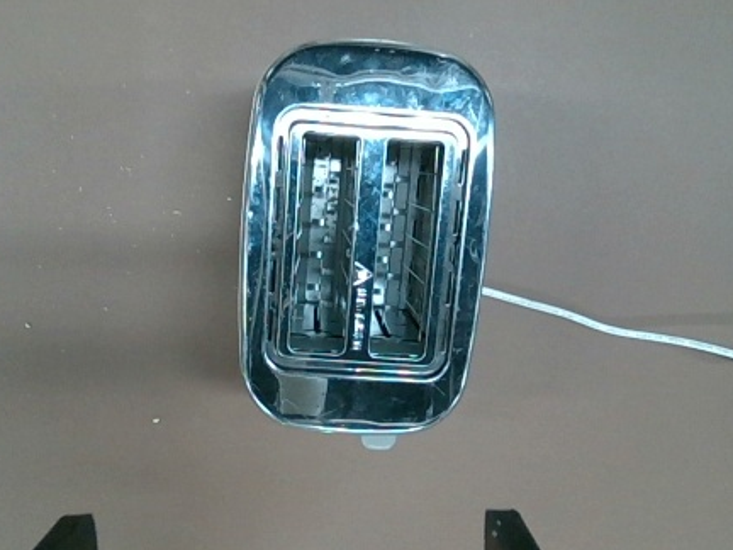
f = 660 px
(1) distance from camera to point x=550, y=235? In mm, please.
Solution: roughly 608 mm
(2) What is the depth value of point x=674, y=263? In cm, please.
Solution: roughly 62.2 cm
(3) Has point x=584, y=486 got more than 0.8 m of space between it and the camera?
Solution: no
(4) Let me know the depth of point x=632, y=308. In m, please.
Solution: roughly 0.625 m
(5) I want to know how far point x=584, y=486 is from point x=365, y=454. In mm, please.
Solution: roughly 220 mm
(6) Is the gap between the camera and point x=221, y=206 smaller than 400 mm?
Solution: no
